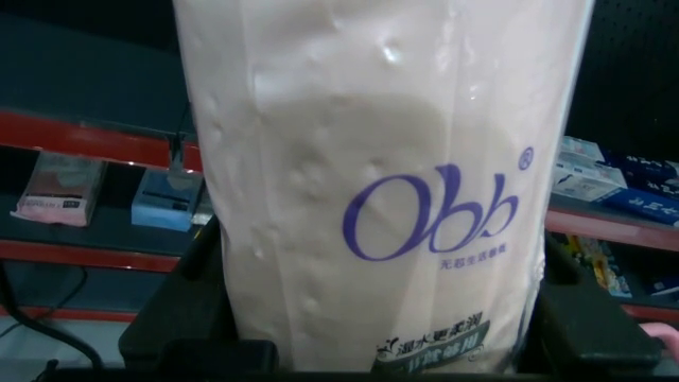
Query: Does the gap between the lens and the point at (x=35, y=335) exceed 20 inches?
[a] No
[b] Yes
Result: b
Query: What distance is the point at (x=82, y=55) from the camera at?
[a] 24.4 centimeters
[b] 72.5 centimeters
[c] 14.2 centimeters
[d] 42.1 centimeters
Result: d
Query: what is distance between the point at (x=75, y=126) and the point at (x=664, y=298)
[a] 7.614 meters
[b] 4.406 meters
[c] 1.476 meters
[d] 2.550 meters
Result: c
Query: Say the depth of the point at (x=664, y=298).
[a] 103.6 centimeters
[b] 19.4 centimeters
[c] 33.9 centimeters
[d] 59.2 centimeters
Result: a
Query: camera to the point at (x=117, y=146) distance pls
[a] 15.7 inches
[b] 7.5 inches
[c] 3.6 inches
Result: a
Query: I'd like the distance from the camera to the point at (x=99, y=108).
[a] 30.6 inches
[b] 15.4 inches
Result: b
